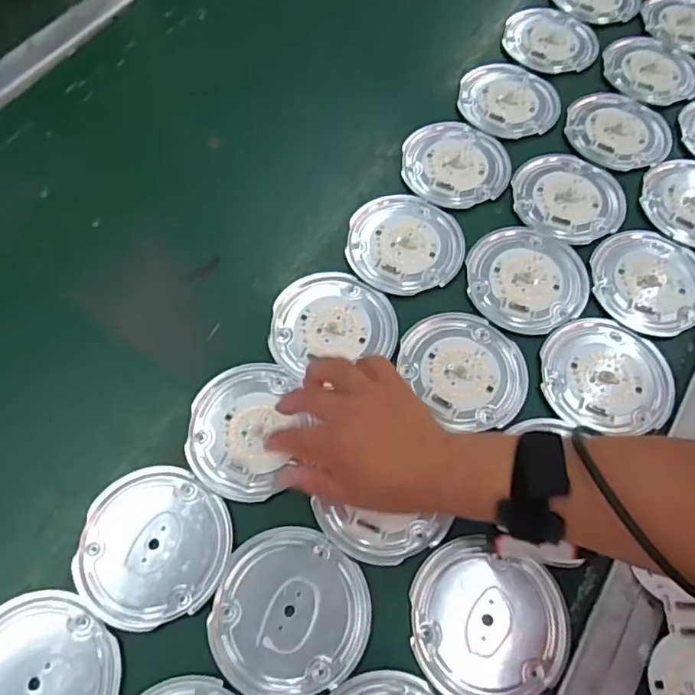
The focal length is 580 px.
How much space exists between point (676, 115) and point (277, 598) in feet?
2.000

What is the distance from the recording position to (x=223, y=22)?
70.4 cm

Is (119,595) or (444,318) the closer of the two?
(119,595)

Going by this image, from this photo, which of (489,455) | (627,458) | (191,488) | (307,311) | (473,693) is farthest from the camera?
(307,311)

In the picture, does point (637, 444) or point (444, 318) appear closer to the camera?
point (637, 444)

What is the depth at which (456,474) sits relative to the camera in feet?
1.108

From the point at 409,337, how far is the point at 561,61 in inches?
15.42

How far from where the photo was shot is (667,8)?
66.8cm

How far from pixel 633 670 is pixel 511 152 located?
44.9 cm

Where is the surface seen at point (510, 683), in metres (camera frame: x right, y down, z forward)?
(0.107, 0.221, 0.378)

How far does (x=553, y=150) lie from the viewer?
0.578 m

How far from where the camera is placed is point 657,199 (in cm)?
55.3

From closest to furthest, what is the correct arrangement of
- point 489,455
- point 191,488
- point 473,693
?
1. point 489,455
2. point 473,693
3. point 191,488

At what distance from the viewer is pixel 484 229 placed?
53.7 cm

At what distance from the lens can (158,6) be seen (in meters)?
0.661

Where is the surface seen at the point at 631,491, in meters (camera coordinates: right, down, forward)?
(0.137, 0.069, 0.279)

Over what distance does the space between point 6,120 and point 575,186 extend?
566 millimetres

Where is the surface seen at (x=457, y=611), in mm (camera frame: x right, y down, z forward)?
(75, 181, 394)

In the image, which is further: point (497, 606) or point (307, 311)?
point (307, 311)

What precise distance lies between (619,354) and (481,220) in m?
0.172

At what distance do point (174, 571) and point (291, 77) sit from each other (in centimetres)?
63.6

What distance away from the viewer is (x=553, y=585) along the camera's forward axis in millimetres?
398

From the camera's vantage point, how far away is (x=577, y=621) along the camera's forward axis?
1.292ft
